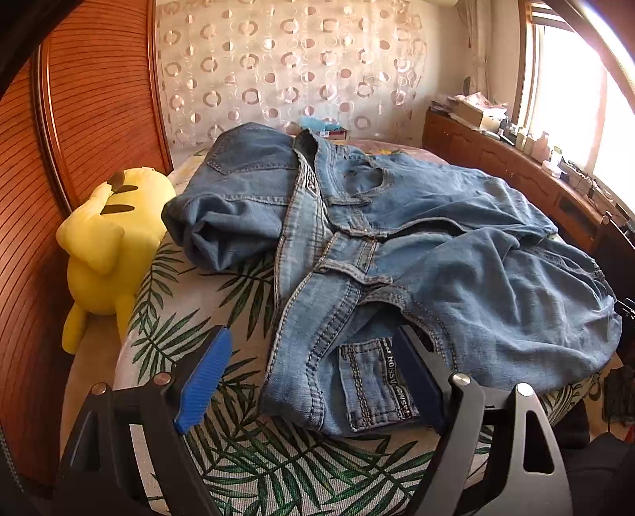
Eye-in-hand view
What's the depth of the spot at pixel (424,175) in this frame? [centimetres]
33.7 centimetres.

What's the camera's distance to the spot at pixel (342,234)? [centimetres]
21.9 centimetres.

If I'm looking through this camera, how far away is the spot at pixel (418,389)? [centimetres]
8.0 centimetres.

